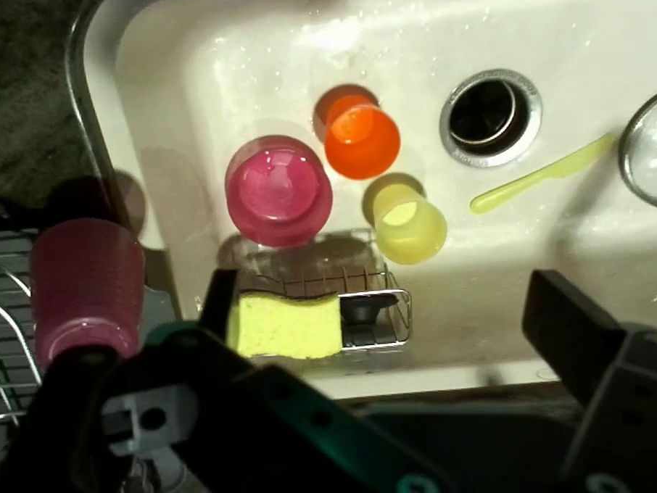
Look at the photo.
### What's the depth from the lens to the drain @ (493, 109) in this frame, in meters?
It's about 0.612 meters away.

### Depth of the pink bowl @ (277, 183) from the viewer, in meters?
Maybe 0.631 meters.

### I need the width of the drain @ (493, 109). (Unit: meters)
roughly 0.112 meters

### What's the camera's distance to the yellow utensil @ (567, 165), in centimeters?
Around 62.4 centimeters.

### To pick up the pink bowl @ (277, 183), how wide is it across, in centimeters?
Just about 12.1 centimeters.

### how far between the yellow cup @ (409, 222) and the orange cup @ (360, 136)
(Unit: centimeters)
Best guess: 11.7 centimeters.

